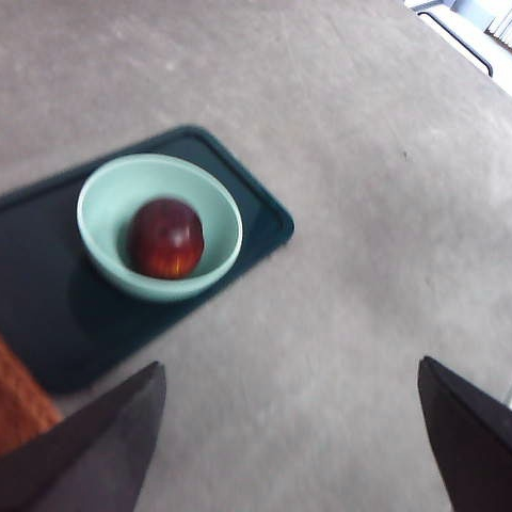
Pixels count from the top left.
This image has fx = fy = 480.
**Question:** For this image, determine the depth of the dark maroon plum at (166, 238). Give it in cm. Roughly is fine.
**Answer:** 36

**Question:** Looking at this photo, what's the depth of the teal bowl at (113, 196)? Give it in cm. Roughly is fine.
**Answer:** 39

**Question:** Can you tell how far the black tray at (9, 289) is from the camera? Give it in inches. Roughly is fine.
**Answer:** 14

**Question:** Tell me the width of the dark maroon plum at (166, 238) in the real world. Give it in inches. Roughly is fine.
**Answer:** 2

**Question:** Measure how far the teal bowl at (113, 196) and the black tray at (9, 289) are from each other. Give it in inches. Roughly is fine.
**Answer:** 4

